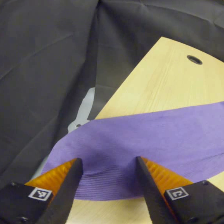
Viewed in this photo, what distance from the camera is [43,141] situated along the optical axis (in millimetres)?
654

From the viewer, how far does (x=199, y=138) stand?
0.550 ft

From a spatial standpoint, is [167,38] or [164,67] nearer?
[164,67]

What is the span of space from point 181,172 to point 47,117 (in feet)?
2.20

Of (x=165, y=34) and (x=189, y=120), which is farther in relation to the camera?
(x=165, y=34)

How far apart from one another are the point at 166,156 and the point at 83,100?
795 mm

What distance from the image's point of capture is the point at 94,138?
168 millimetres

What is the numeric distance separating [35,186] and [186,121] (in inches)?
9.10

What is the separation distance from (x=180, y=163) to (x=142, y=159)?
0.211 feet

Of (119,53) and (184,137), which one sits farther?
(119,53)

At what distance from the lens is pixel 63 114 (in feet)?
2.41

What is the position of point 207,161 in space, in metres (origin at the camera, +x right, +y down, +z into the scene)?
(0.154, 0.089, 0.139)

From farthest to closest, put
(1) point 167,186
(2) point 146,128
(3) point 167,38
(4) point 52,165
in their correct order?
(3) point 167,38, (2) point 146,128, (4) point 52,165, (1) point 167,186

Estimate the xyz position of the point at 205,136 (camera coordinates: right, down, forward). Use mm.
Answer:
(164, 48, 168)

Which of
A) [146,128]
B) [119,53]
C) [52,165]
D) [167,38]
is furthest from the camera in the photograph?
[119,53]

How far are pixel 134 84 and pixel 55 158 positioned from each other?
0.723 feet

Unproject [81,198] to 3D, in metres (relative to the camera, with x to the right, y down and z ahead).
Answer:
(-0.037, 0.124, 0.117)

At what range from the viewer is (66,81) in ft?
2.11

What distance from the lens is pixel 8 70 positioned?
326 mm

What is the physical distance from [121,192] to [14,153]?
65.1 centimetres

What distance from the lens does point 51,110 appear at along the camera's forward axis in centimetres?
63.5

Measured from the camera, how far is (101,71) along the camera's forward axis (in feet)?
2.85

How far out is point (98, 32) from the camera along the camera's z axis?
2.054ft
